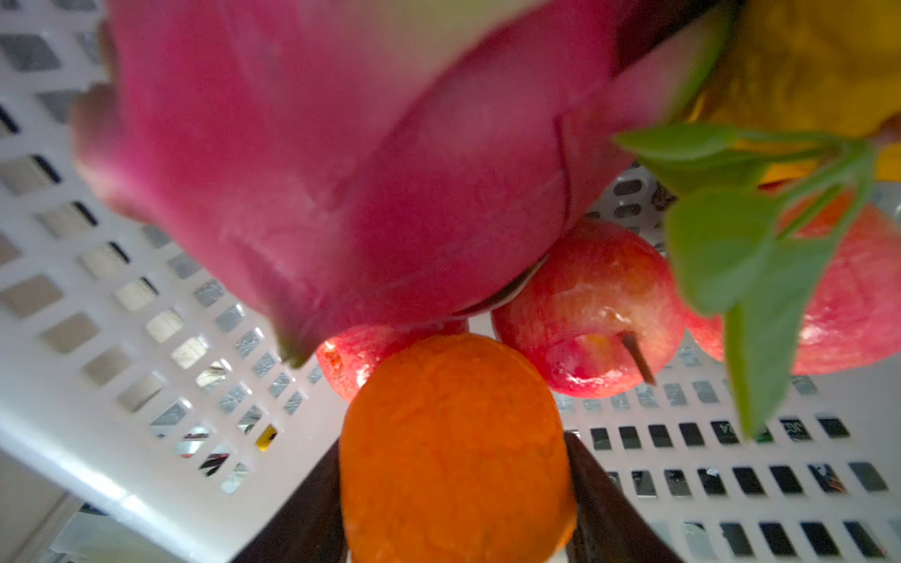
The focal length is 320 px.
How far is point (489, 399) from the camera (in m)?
0.08
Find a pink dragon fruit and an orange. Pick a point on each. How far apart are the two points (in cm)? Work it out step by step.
Pink dragon fruit: at (336, 143), depth ≈ 4.0 cm
Orange: at (458, 485), depth ≈ 6.7 cm
Difference across the image ≈ 6.0 cm
Depth difference = 6.7 − 4.0 = 2.7 cm
Straight-line distance = √(difference across the image² + depth difference²) = √(6.0² + 2.7²) = 6.6 cm
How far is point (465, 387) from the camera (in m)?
0.08
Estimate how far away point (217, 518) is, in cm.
10.0
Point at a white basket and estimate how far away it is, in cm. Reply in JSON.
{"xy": [108, 350], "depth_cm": 8.0}
